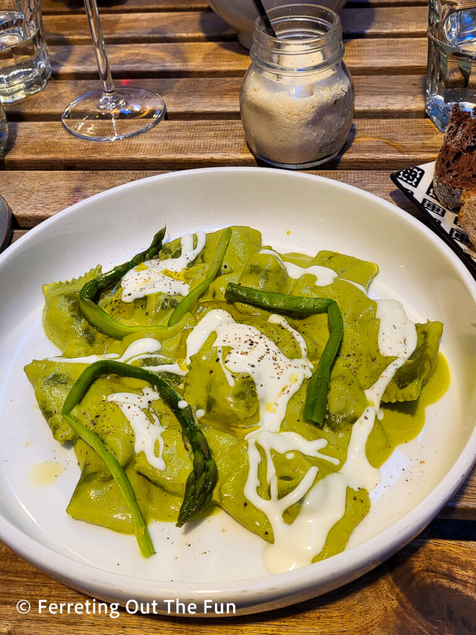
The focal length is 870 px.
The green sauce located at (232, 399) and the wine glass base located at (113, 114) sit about 283 millimeters from each other.
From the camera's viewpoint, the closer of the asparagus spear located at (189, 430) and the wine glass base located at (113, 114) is the asparagus spear.
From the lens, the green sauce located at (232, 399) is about 397 millimeters away.
